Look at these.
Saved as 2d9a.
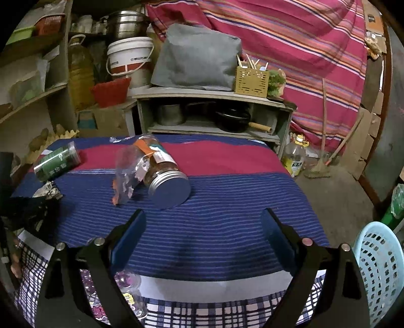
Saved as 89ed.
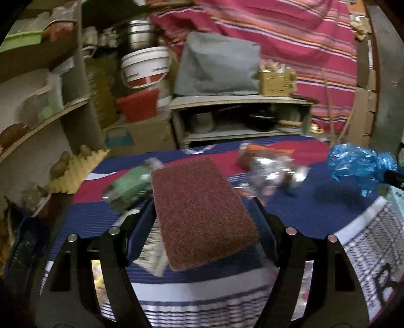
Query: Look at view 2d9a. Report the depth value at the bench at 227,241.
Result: Maybe 6.6 in.
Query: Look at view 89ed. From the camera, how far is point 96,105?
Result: Depth: 24.0 in.
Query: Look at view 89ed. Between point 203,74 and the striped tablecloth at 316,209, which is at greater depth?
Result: Probably point 203,74.
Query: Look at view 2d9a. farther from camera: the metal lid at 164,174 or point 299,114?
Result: Point 299,114, I'd say.
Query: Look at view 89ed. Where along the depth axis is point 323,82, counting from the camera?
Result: 35.9 in, roughly.
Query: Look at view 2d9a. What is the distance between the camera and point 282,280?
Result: Close to 4.7 in.
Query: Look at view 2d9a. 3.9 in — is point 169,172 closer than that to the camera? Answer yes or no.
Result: no
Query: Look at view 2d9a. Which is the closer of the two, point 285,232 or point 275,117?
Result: Pretty sure it's point 285,232.
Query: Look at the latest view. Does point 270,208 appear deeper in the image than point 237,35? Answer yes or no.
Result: no
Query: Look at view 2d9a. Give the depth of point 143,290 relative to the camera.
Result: Its depth is about 4.5 in.
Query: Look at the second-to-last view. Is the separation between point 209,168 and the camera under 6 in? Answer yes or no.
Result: no
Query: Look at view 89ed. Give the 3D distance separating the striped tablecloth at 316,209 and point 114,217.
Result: 14.3 in
